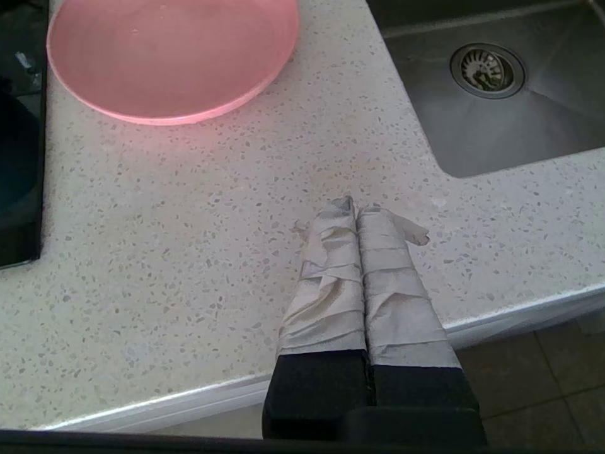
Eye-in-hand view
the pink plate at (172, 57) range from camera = 35 centimeters
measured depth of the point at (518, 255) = 28 centimeters
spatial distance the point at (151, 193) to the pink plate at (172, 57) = 13 centimeters
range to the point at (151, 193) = 30 centimeters
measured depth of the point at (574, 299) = 28 centimeters
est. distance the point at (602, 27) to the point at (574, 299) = 59 centimeters
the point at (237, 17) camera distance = 36 centimeters
